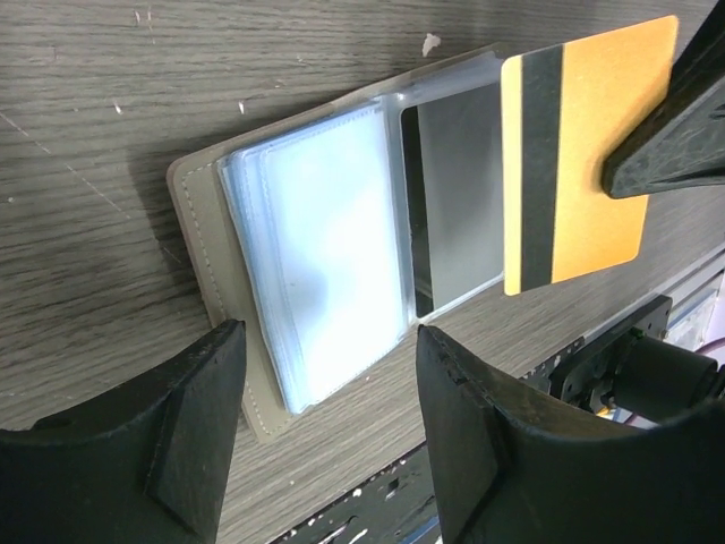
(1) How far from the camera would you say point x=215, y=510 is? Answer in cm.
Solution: 11.1 centimeters
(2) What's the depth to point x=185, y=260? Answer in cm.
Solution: 14.1 centimeters
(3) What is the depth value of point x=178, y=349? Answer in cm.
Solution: 14.8 centimeters
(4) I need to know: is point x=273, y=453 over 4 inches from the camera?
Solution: yep
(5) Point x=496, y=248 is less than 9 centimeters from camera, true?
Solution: nope
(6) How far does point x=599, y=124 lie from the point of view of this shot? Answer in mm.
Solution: 155 millimeters
